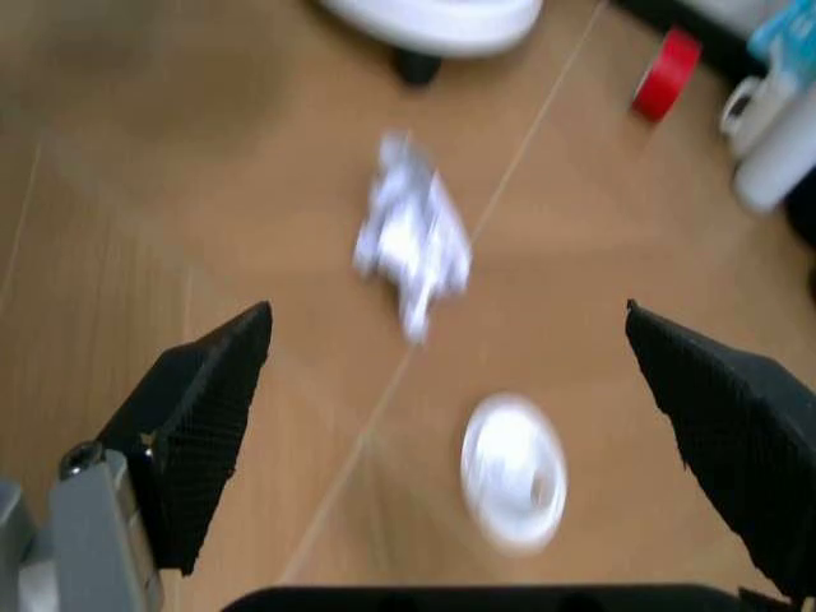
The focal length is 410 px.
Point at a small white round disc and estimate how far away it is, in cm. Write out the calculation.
Location: (513, 473)
Opposite edges: (460, 471), (566, 471)
Size in the image = 566 − 460 = 106 px
Physical size ≈ 10.1 cm
Depth = focal length × physical size ÷ size in the image = 410 × 10.1 ÷ 106 = 39.1 cm
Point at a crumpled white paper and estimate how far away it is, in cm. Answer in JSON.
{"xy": [411, 244], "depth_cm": 37.5}
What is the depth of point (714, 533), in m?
0.393
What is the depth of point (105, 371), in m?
0.347
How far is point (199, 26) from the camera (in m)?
0.552
